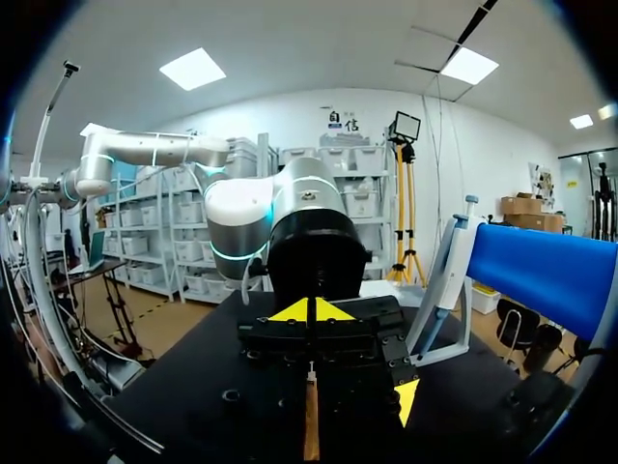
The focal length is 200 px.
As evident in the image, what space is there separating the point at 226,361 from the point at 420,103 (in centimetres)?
311.9

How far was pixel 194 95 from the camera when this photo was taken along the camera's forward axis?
6.318 ft

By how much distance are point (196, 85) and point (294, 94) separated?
1275 mm

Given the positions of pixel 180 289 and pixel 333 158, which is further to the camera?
pixel 180 289

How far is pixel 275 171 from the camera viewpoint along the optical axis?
2.102 m

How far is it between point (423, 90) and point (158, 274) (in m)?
4.484

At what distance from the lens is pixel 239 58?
1.459 meters

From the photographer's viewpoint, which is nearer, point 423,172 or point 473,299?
point 473,299

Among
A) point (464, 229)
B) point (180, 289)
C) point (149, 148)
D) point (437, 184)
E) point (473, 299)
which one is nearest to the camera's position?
point (464, 229)

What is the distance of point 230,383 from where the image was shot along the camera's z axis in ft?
0.843

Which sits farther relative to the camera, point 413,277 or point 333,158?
point 413,277

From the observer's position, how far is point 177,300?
6.705 ft

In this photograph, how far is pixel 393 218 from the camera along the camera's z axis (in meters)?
1.725

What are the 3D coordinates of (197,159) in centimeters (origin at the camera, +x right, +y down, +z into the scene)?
(-35.1, -20.0, 52.4)

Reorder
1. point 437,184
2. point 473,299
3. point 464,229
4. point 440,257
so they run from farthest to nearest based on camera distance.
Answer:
point 437,184 > point 473,299 > point 440,257 > point 464,229

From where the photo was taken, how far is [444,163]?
2.174m

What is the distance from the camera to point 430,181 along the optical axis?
7.237 feet

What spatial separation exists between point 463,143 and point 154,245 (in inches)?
190.97

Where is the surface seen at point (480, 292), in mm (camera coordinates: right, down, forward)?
(1654, 658, 1427)

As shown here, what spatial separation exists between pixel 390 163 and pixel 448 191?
44.68 inches

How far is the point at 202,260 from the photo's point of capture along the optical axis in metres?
2.007

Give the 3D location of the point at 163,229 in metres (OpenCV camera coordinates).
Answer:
(-1.803, 0.044, 1.978)

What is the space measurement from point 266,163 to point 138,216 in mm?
2205
